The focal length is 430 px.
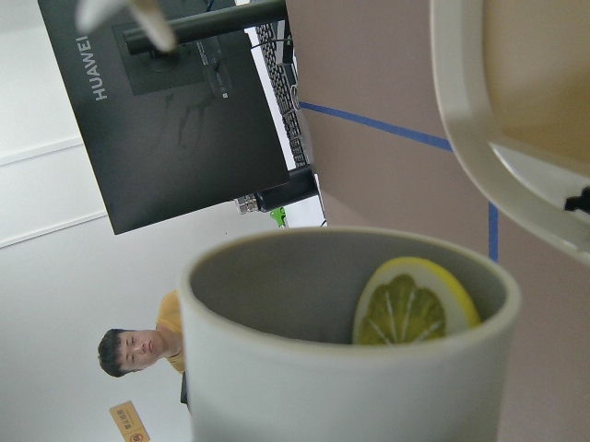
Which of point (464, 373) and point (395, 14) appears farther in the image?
point (395, 14)

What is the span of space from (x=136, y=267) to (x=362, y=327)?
9.031ft

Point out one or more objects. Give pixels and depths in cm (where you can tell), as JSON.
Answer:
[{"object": "yellow-green lemon slice", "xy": [415, 304], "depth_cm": 11.6}, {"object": "monitor", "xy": [176, 120], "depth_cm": 72.4}, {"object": "person", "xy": [139, 349]}, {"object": "cup", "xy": [341, 386], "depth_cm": 7.0}]

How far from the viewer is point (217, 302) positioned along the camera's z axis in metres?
0.123

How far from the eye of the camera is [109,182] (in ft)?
2.277

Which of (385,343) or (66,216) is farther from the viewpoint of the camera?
(66,216)

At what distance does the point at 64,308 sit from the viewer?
2597mm

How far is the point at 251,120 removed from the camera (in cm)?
76.3

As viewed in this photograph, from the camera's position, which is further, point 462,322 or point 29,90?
point 29,90

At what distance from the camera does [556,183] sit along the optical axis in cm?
12.9

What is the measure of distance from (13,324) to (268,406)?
119.12 inches

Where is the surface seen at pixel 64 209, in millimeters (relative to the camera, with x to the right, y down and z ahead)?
(-1314, -58, 2421)

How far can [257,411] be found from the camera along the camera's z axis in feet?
0.255

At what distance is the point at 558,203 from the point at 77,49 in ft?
2.488

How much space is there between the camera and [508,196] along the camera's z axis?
141 mm

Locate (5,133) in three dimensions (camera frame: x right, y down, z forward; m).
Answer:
(-1.511, -0.447, 2.211)

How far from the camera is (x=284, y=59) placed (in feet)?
2.668

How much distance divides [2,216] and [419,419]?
9.127 ft
